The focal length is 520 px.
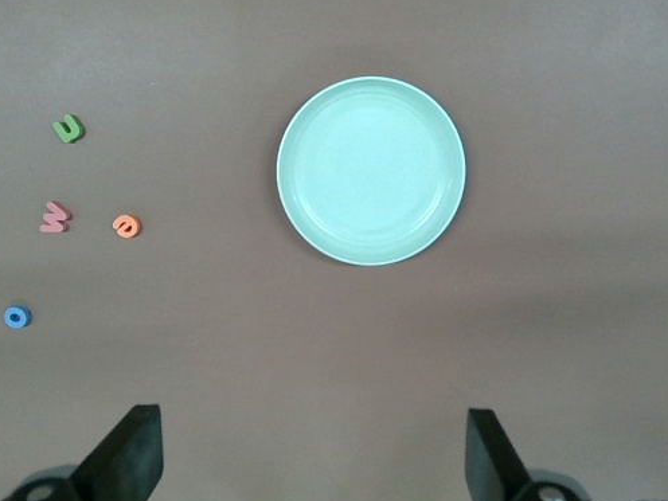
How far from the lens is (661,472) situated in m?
0.647

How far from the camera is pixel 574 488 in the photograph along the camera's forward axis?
2.146 ft

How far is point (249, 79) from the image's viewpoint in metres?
0.545

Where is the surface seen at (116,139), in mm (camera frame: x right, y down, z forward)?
(-234, -120, 562)

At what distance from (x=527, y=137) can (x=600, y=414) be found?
1.155 feet

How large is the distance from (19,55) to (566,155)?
1.940 ft

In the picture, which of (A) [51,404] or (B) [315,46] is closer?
(B) [315,46]

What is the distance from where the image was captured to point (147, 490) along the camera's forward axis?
0.145 m

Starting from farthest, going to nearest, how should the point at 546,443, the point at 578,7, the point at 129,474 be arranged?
the point at 546,443, the point at 578,7, the point at 129,474

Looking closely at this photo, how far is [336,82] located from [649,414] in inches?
21.55

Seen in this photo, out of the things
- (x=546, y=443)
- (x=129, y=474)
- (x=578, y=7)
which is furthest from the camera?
(x=546, y=443)

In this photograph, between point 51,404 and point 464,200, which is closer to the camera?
point 464,200

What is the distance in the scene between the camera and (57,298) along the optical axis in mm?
608

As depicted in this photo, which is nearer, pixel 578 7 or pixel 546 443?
pixel 578 7

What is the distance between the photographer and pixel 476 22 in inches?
20.68

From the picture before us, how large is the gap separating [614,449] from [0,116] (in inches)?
31.94

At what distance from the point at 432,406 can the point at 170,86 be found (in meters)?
0.472

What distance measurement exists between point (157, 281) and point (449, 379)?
0.359 meters

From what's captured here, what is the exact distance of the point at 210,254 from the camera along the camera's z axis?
1.942 ft

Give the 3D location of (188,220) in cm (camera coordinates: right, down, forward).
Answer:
(-16.1, -3.3, 58.3)

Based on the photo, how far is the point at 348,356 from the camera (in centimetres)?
61.8

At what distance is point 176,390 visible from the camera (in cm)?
63.4

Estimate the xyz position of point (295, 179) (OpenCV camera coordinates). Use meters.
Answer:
(-0.041, -0.076, 0.556)
